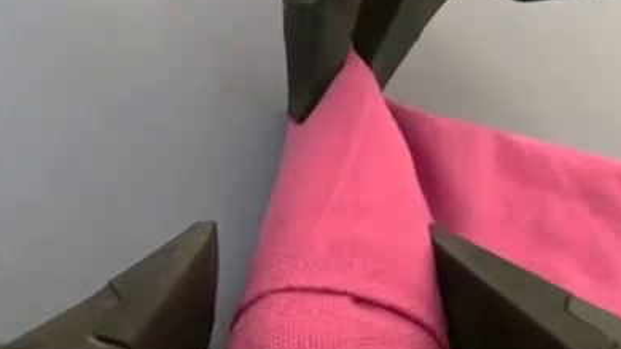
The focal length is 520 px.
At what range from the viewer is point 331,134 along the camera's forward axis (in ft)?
0.409

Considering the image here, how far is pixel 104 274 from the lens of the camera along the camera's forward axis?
0.389 ft

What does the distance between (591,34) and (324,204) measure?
28.5 centimetres

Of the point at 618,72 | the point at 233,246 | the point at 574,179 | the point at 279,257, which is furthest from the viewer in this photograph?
the point at 618,72

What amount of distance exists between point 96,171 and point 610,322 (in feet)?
0.396

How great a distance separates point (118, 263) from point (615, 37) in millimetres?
329

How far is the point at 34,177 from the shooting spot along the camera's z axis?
0.428 feet

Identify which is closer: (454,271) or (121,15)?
(454,271)

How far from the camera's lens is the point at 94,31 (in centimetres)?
17.6

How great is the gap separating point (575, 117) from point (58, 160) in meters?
0.216

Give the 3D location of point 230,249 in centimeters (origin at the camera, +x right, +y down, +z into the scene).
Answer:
(-2.1, 1.9, 13.4)

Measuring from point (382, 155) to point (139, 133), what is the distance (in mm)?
76

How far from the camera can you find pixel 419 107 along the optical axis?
208 millimetres

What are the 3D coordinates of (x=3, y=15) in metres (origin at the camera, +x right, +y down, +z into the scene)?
(-0.106, -0.055, 0.167)

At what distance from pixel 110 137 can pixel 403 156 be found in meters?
0.084

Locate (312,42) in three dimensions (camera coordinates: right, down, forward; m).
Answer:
(0.000, -0.037, 0.143)

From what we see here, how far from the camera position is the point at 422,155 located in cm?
17.7

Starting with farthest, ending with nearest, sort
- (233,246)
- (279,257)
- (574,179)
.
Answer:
(574,179), (233,246), (279,257)

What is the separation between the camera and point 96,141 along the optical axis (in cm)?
14.5

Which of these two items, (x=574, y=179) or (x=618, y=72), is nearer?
(x=574, y=179)

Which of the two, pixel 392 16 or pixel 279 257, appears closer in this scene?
pixel 279 257

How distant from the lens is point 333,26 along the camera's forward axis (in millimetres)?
144

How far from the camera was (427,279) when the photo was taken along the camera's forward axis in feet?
0.313
